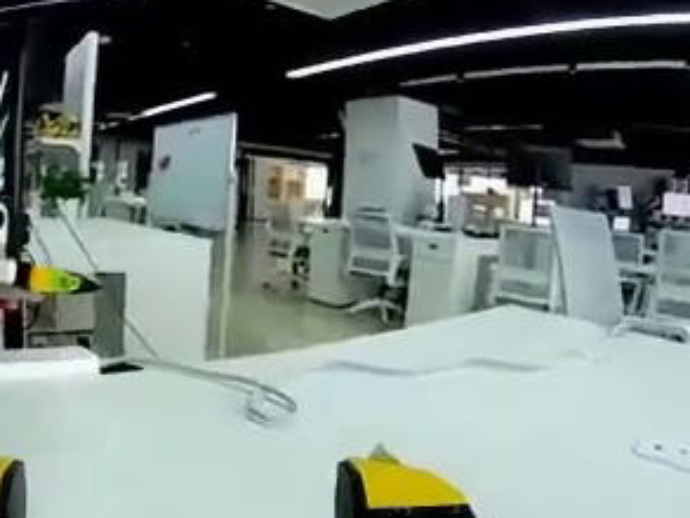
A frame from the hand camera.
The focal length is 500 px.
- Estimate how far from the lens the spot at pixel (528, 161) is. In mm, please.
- Its depth is about 4048 millimetres.
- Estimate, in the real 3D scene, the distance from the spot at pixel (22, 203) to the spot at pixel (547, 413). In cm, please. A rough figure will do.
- It's about 93 centimetres.
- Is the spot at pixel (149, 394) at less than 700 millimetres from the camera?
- yes
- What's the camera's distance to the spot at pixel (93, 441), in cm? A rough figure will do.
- Depth: 33 centimetres.
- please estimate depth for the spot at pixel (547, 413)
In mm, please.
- I'd estimate 515 millimetres.
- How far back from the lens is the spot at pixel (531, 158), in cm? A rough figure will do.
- Somewhere near 404 centimetres.
